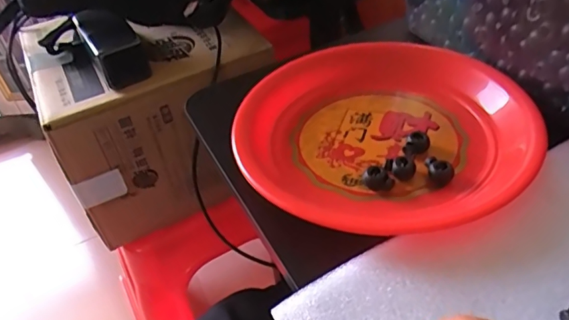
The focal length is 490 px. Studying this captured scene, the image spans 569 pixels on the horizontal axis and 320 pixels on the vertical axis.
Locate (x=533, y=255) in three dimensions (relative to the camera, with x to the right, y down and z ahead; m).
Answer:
(0.154, 0.059, 0.303)

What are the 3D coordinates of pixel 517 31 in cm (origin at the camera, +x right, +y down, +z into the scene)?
(18.4, -10.1, 38.7)

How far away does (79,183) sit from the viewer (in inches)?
23.36

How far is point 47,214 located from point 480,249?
192.3 centimetres

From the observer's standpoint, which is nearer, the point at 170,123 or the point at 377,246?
the point at 377,246

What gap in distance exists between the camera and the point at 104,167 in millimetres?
597

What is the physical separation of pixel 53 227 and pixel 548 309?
2.00 metres

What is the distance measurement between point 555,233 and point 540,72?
0.452 ft

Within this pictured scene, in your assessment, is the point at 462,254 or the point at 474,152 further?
the point at 474,152

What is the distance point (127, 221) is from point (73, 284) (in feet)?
5.52

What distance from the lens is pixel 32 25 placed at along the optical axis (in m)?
0.69

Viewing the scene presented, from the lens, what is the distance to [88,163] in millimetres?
585

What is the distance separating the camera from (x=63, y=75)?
0.60m

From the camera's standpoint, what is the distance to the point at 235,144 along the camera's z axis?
14.92 inches

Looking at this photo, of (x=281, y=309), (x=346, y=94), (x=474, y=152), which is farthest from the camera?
(x=346, y=94)

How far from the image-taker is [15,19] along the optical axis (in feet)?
2.13

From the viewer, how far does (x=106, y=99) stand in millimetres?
561

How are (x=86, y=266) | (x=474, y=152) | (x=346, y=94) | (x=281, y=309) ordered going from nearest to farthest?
1. (x=281, y=309)
2. (x=474, y=152)
3. (x=346, y=94)
4. (x=86, y=266)

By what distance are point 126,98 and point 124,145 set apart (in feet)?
0.20

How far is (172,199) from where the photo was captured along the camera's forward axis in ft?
2.15

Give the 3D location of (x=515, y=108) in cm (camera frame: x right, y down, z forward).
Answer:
(17.8, -4.0, 37.7)

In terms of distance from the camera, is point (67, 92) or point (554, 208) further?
point (67, 92)

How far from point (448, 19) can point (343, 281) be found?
28.5cm
